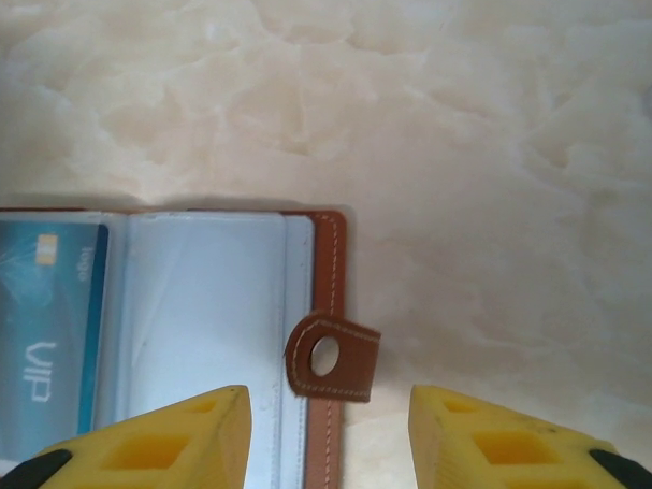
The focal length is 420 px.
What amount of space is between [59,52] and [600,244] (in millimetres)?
220

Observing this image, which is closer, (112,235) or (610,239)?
(610,239)

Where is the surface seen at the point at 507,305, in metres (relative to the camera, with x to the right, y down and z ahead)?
(0.059, 0.020, 0.136)

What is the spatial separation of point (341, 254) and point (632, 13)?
12.4cm

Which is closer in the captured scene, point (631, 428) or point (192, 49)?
point (631, 428)

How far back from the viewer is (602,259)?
13.2cm

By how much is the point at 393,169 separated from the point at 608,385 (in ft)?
0.315

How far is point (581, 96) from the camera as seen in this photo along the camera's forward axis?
5.43 inches

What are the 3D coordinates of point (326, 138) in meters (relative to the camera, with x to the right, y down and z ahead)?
(0.000, -0.038, 0.153)

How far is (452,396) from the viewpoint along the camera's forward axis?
0.272ft

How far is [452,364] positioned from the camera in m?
0.137

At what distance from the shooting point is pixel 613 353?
0.129 meters

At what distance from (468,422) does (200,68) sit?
0.507 feet

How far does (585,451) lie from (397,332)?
0.080m

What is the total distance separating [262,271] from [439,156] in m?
0.072

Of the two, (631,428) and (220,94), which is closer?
(631,428)

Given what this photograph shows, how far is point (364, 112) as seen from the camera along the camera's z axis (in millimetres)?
151

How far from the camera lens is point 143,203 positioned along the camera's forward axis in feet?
0.536

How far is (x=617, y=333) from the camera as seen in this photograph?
0.129 metres

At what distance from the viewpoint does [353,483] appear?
0.139m

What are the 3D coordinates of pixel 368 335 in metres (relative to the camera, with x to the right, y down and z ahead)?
(0.014, 0.029, 0.134)
